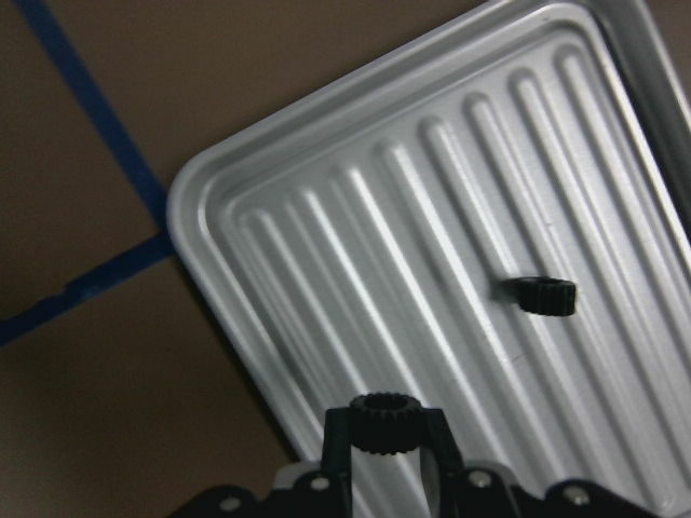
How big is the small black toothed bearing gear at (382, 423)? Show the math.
Physical size ≈ 2.1 cm
Edge pixels: (351, 423), (421, 423)
Size in pixels = 421 - 351 = 70 px
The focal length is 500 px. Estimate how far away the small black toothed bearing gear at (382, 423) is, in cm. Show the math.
Distance = focal length × physical size / size in pixels = 500 × 2.1 / 70 = 15.0 cm
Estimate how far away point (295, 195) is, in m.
0.204
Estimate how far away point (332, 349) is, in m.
0.214
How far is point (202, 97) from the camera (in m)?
0.197
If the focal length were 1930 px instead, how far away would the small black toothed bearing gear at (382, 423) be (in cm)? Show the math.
Distance = focal length × physical size / size in pixels = 1930 × 2.1 / 70 = 57.9 cm
